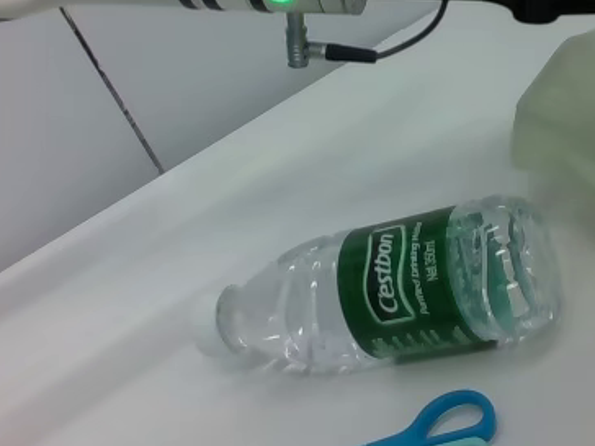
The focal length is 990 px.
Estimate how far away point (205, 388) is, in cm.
50.5
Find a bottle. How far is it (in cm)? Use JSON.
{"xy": [460, 276], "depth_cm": 40.2}
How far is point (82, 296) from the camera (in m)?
0.685
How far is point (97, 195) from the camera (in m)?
0.868
